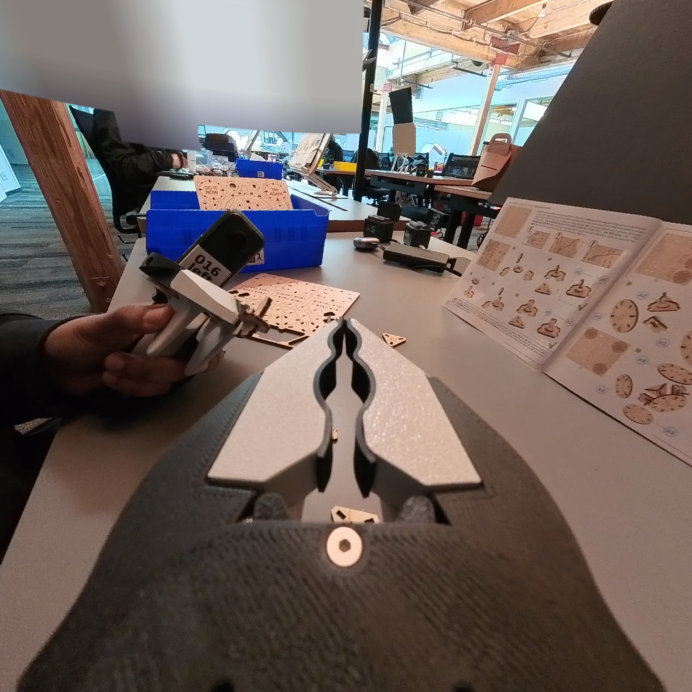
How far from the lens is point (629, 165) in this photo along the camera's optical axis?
0.30 metres

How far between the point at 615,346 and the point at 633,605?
0.21 metres

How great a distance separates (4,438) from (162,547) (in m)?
0.27

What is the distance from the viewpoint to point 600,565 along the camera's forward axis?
0.550ft

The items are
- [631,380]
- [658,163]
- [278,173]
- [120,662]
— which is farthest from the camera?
[278,173]

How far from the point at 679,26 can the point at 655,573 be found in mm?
501

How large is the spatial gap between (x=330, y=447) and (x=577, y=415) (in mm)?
298

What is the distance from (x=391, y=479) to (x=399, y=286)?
0.47m

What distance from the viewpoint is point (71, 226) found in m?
1.44

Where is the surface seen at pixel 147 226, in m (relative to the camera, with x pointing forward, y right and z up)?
(0.407, -0.278, 0.168)

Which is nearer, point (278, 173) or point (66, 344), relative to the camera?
point (66, 344)

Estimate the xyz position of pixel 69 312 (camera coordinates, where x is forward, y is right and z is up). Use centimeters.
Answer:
(170.1, -162.2, 19.7)

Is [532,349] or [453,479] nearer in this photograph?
[453,479]

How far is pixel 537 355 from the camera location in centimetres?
33.0

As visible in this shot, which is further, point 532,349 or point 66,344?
point 532,349

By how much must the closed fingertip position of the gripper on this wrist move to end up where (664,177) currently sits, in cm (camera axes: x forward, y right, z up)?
(12.8, 30.8, 14.9)

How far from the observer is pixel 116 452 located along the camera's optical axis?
205mm

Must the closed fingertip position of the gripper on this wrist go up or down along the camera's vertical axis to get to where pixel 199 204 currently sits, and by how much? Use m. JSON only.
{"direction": "up", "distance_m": 0.259}

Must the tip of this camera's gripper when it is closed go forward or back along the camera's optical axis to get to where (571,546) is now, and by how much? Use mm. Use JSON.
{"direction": "back", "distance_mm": 99}

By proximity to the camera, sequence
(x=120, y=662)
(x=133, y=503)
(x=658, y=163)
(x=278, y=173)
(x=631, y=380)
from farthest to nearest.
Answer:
(x=278, y=173), (x=658, y=163), (x=631, y=380), (x=133, y=503), (x=120, y=662)

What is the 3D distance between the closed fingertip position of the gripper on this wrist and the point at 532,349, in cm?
28.5

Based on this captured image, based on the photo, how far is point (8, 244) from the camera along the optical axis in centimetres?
256.3

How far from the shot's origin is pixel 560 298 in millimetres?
322

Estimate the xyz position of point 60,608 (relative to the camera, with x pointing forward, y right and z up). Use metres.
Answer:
(0.136, -0.134, -0.122)

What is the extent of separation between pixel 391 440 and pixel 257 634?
0.04 m

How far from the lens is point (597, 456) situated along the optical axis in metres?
0.23

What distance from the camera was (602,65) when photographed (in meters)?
0.35
